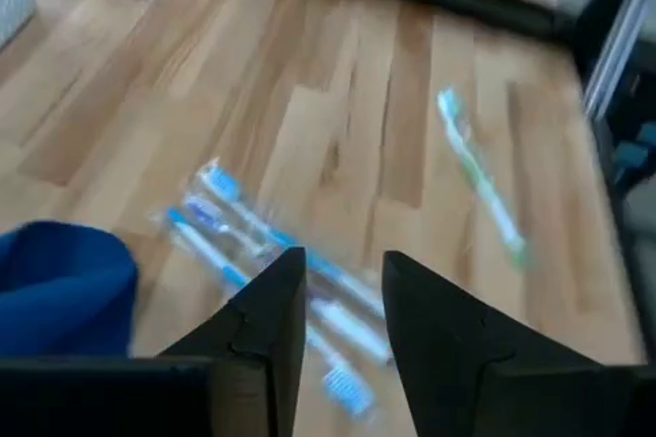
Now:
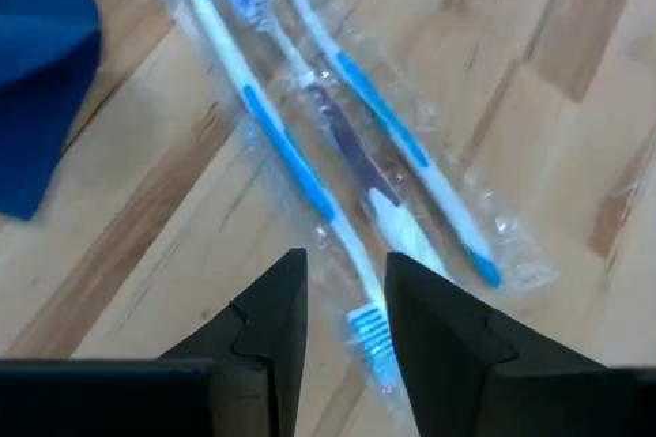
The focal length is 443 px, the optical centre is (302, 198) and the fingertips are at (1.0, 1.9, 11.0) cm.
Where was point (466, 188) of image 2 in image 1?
[370, 280]
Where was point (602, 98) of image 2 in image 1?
[431, 202]
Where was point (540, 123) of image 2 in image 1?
[401, 227]
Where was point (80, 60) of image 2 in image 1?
[131, 286]
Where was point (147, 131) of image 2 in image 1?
[175, 309]
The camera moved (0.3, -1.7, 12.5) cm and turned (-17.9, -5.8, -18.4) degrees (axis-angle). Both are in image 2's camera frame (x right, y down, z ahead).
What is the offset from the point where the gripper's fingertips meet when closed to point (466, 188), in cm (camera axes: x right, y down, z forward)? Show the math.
Same point in image 1: (370, 280)
Lens distortion: small
With the camera's turn undone = (370, 280) rotated by (17.9, 5.8, 18.4) degrees = (407, 167)
Shift in x = 407 − 466 = -59 px
Pixels from centre = 407 − 302 = 105 px
Depth = (focal length × move right − pixels from centre × move ahead) ÷ shift = (443 × 0.3 − 105 × 12.5) ÷ (-59) = (132.9 − 1312.5) ÷ (-59) = -1179.6 ÷ (-59) = 20.0 cm
Right of the camera = (x − centre x) × depth ÷ focal length = (466 − 302) × 20.0 ÷ 443 = 7.4 cm
Down from the camera = (y − centre y) × depth ÷ focal length = (188 − 198) × 20.0 ÷ 443 = -0.5 cm
Offset = (right, down, depth) − fingertips = (7.4, -0.5, 20.0) − (1.0, 1.9, 11.0) = (6.4, -2.4, 9.0) cm
Between the fingers? no
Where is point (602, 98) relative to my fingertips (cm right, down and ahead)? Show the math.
Same point in image 1: (431, 202)
Lens distortion: small
With the camera's turn undone = (431, 202) rotated by (17.9, 5.8, 18.4) degrees = (501, 112)
Shift in x = 501 − 602 = -101 px
Pixels from centre = 501 − 302 = 199 px
Depth = (focal length × move right − pixels from centre × move ahead) ÷ shift = (443 × 0.3 − 199 × 12.5) ÷ (-101) = (132.9 − 2487.5) ÷ (-101) = -2354.6 ÷ (-101) = 23.3 cm
Right of the camera ≈ 16.0 cm
Down from the camera ≈ -5.3 cm
Offset = (right, down, depth) − fingertips = (16.0, -5.3, 23.3) − (1.0, 1.9, 11.0) = (15.0, -7.2, 12.3) cm
Between the fingers? no
